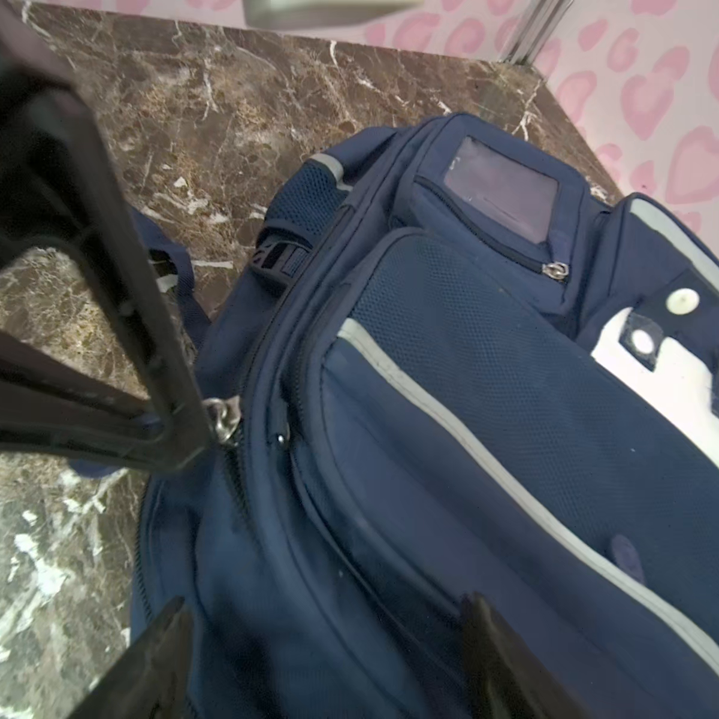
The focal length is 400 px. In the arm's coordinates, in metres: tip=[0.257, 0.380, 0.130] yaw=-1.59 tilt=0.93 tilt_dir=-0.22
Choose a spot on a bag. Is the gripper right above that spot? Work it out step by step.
Bag: pixel (517, 423)
Spot straight below the gripper: (306, 587)
Gap right in the image: about 0.090 m
Gap up in the image: about 0.052 m
Image right, in the arm's axes = (cos(yaw), sin(yaw)) = (cos(-1.59), sin(-1.59)) = (-0.019, -1.000)
Image up, in the arm's axes = (-sin(yaw), cos(yaw)) = (1.000, -0.019)
Move = gap right * image right + gap up * image up = 0.090 * (-0.019, -1.000) + 0.052 * (1.000, -0.019) = (0.050, -0.091) m
Target = tip + move = (0.257, 0.380) + (0.050, -0.091) = (0.307, 0.289) m
Distance to move = sqrt(0.050^2 + (-0.091)^2) = 0.104 m
Lined up (within 0.02 m)? 0.104 >= 0.02, so no
